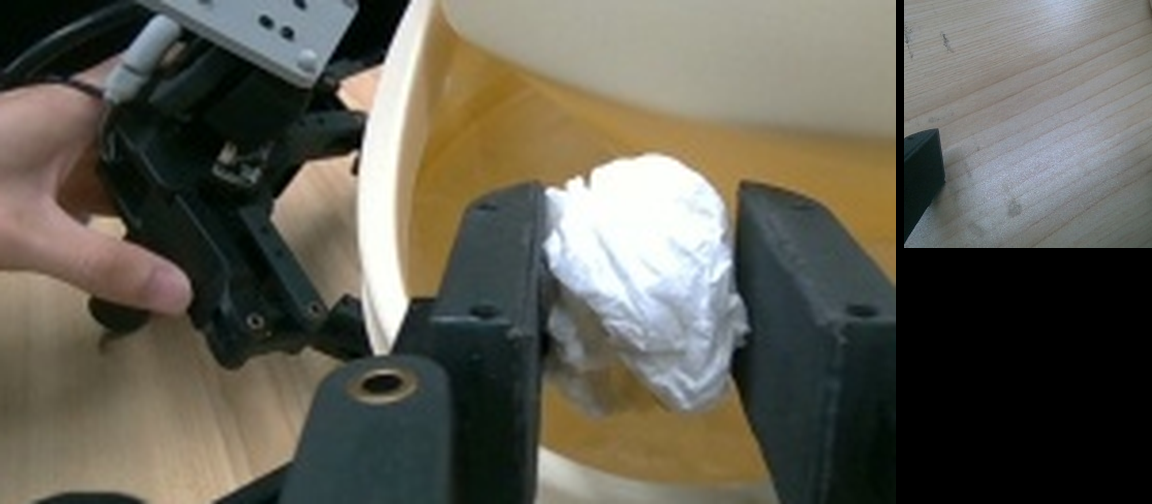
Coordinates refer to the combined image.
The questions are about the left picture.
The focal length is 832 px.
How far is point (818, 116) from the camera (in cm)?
9.8
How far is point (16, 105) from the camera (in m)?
0.26
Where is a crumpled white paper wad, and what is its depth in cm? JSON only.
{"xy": [642, 276], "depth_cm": 9.1}
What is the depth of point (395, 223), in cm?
13.3
